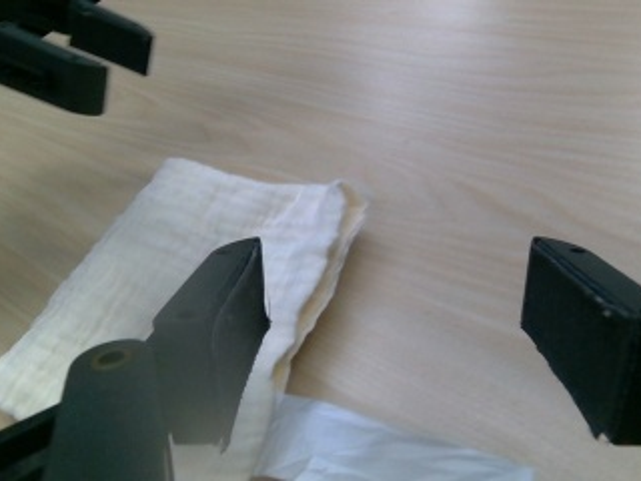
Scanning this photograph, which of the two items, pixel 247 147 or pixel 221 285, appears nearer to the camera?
pixel 221 285

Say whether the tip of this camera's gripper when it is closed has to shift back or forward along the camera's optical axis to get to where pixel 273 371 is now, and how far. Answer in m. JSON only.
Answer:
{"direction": "forward", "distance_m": 0.060}

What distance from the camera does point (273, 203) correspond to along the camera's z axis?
0.723 feet

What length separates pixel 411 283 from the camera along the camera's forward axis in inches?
7.64

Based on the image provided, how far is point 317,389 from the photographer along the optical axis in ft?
0.579

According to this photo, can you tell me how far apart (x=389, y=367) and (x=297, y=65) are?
0.257m

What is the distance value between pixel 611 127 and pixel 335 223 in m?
0.156

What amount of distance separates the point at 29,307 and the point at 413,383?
21.6 cm

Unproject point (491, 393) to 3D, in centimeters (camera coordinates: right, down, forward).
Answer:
(6.3, 5.7, 15.6)

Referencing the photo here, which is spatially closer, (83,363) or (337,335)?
(83,363)

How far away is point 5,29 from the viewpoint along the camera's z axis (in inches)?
7.12

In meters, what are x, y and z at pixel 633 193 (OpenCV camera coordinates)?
(0.145, -0.022, 0.190)

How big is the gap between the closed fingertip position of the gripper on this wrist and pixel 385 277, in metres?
0.090

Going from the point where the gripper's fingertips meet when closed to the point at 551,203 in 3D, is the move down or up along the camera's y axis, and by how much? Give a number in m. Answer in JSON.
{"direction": "up", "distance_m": 0.024}

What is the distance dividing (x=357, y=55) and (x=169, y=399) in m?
0.311

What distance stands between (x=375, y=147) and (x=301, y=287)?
0.361 feet

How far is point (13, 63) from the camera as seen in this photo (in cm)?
18.1

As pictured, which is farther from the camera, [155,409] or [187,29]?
[187,29]

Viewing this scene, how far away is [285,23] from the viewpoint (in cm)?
39.6

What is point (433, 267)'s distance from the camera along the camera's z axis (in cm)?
19.6

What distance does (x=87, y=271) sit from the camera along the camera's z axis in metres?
0.247

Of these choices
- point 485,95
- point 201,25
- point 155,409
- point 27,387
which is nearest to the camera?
point 155,409

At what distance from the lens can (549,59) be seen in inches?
10.47

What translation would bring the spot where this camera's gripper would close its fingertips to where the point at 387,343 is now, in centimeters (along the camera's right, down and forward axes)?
(1.0, 3.7, 6.8)

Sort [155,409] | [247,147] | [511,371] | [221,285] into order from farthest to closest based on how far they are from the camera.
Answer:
[247,147]
[511,371]
[221,285]
[155,409]

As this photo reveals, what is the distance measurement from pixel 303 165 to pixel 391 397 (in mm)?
150

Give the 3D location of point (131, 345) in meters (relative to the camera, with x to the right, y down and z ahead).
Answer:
(-0.029, 0.016, 0.070)
